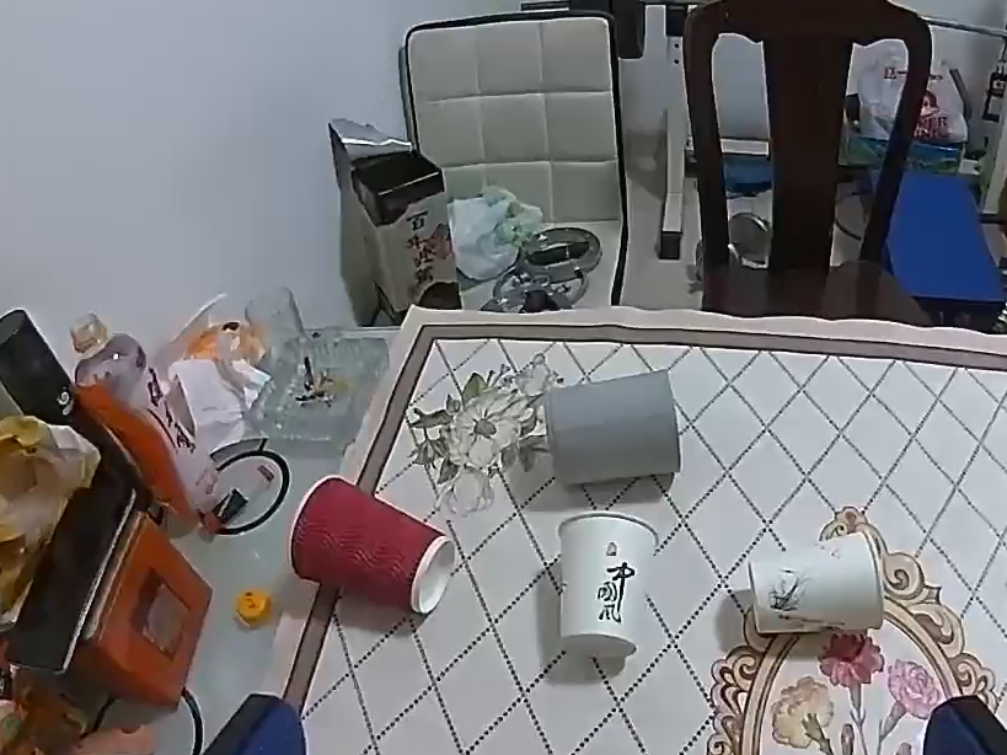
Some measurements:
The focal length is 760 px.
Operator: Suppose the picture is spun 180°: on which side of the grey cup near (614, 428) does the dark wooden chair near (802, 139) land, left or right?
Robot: left
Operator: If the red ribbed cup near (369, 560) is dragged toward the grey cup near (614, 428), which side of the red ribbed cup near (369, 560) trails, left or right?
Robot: left
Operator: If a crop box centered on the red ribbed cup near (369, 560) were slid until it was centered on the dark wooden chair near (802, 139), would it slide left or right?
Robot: right
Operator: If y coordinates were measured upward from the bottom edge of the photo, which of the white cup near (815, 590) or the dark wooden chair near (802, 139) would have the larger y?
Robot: the dark wooden chair
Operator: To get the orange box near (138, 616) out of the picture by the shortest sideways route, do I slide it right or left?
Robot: left
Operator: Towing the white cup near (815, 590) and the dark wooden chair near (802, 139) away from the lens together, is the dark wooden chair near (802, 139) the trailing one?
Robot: no
